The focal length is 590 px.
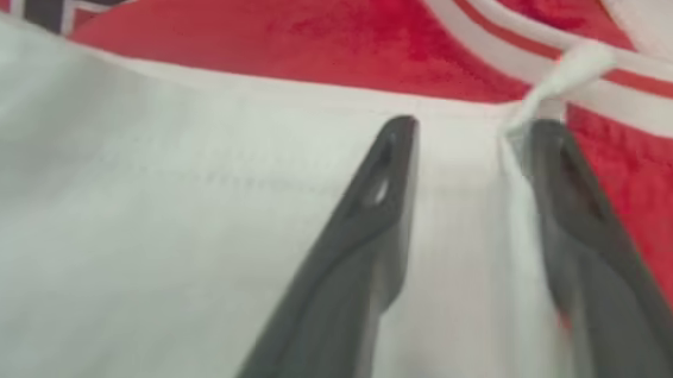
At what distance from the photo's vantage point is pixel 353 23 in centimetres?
14.1

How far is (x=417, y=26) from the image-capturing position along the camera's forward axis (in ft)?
0.453

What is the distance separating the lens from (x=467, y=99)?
0.133m

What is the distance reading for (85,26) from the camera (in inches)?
5.30

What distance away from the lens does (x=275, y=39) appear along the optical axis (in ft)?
0.463

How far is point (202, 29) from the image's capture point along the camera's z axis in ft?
0.456
